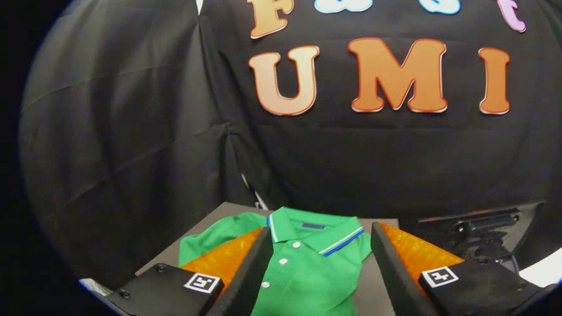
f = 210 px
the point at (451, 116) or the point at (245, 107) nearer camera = the point at (451, 116)
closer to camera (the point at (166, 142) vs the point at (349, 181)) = the point at (166, 142)
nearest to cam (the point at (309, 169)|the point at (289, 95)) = the point at (289, 95)
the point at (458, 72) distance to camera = 0.51 m
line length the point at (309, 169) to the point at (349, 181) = 0.20 m
